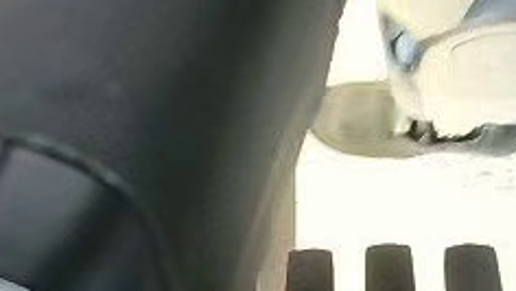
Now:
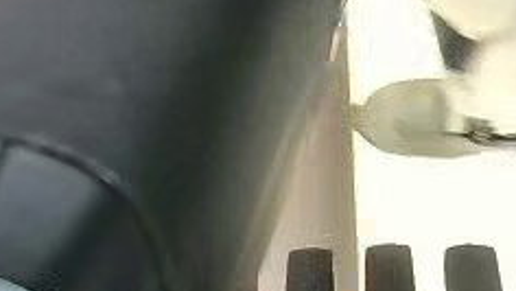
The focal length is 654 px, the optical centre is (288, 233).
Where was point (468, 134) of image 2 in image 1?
[413, 135]
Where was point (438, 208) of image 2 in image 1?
[384, 204]
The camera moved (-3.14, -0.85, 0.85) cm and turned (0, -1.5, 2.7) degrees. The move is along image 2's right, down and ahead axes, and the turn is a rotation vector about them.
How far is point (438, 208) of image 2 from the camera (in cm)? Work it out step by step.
Same point in image 1: (384, 204)
Lens distortion: small
Corrected for the turn = (384, 204) rotated by (0, 1.5, -2.7) degrees = (400, 199)
Parallax in x = 400 - 438 = -38 px
Pixels from centre = 400 - 288 = 112 px
Depth = (focal length * move right - pixels from centre * move ahead) / parallax = (654 * (-3.14) - 112 * 0.85) / (-38) = (-2053.56 - 95.2) / (-38) = -2148.76 / (-38) = 56.5 cm
